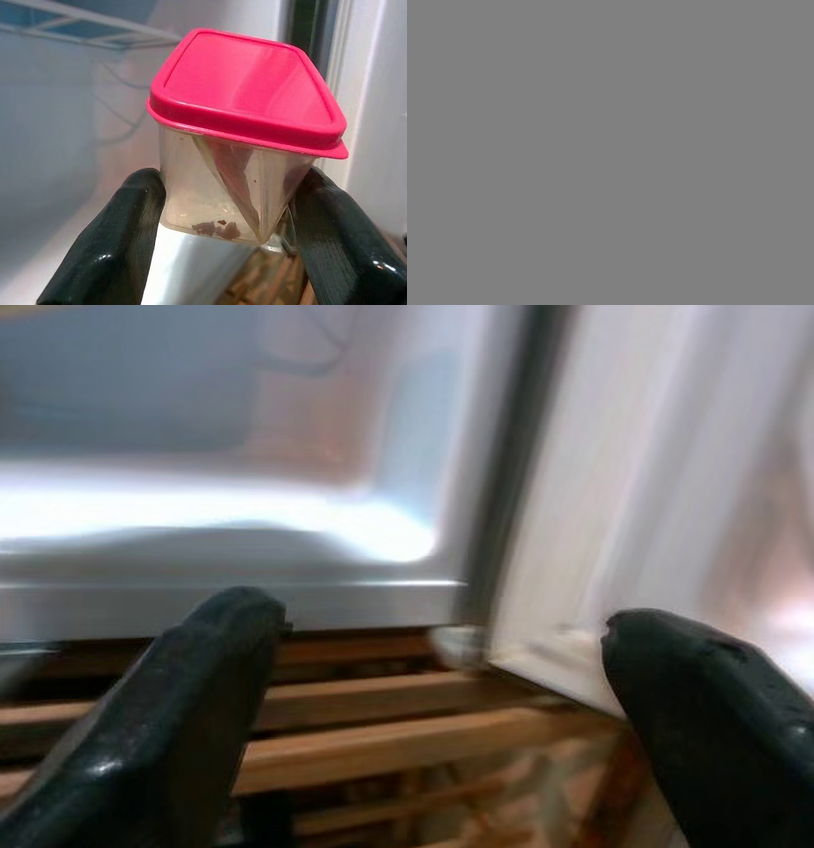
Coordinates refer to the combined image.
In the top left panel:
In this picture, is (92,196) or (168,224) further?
(92,196)

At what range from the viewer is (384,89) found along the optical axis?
20.4 cm

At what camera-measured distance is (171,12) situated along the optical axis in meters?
0.28

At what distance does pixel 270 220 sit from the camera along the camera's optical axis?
0.325ft

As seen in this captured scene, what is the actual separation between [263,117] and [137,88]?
29.4 centimetres

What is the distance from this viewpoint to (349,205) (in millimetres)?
72

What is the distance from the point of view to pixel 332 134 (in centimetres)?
6.9

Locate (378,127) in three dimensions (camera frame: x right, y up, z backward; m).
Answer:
(0.142, 0.020, -0.211)

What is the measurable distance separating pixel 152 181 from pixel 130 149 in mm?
278

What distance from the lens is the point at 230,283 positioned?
249 millimetres

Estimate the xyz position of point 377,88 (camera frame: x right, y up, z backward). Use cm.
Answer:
(13.9, 5.1, -20.7)

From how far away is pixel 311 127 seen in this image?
0.07 m

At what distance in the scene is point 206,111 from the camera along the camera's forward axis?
7.0cm

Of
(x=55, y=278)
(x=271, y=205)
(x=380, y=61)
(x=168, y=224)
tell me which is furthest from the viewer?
(x=380, y=61)

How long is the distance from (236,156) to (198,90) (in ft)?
0.07

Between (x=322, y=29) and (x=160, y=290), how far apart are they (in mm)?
250

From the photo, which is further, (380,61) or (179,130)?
(380,61)

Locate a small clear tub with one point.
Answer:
[223,198]
